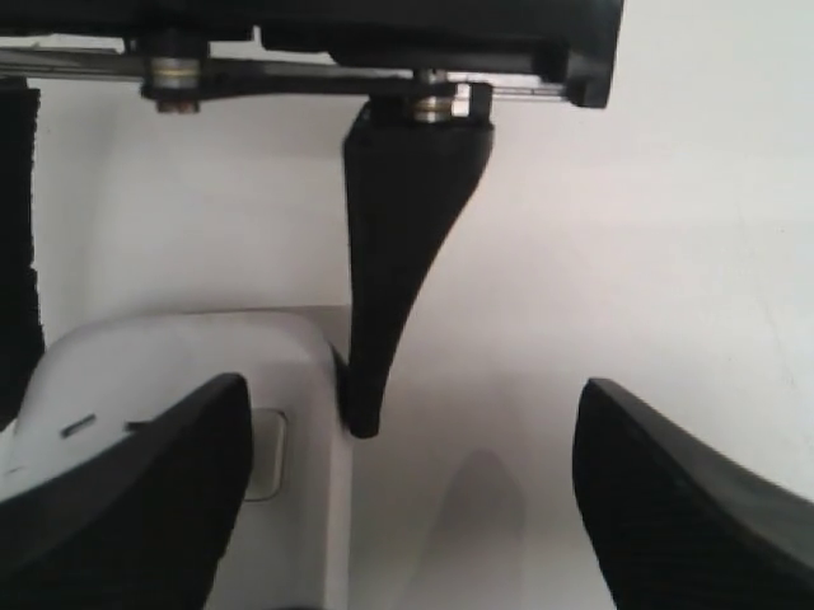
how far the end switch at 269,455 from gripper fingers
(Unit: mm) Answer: 31
